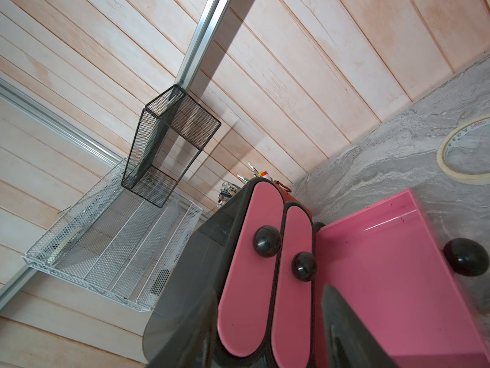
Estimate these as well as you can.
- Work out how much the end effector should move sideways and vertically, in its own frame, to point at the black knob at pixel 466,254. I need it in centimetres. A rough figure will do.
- right 17 cm; down 4 cm
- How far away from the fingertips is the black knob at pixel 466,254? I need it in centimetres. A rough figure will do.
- ~19 cm
